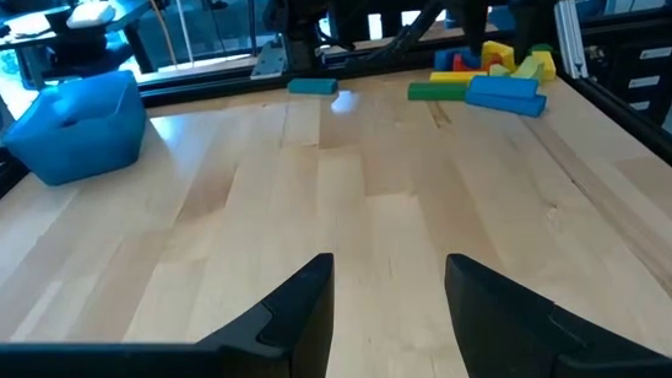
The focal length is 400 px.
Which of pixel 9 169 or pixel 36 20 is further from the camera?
pixel 36 20

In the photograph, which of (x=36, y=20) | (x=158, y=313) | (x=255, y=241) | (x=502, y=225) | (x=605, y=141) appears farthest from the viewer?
(x=36, y=20)

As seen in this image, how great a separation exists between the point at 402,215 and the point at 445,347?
0.432ft

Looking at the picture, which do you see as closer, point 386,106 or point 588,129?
point 588,129

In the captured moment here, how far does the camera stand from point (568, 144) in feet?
1.315

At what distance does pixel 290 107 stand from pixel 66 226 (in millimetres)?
303

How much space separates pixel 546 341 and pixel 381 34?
93.0 cm

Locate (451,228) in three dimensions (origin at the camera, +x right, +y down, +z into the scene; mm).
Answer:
(96, 33, 326)

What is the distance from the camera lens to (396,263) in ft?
1.000

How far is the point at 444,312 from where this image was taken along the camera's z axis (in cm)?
26.3

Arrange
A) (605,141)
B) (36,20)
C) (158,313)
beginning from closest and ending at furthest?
(158,313) < (605,141) < (36,20)

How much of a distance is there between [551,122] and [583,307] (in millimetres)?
254

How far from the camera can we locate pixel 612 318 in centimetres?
24.1

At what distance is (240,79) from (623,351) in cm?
64.5

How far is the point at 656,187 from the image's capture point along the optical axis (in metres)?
0.332

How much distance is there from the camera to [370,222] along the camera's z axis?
0.346m

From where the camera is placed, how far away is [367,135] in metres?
0.470

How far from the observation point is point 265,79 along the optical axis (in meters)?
0.623

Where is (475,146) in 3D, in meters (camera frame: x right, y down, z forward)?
(0.148, -0.045, 0.421)

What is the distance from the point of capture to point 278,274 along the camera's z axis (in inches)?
12.31

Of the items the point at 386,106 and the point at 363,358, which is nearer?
the point at 363,358

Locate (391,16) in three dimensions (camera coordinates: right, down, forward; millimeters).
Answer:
(124, -380, 888)

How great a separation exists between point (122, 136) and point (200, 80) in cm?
22.4
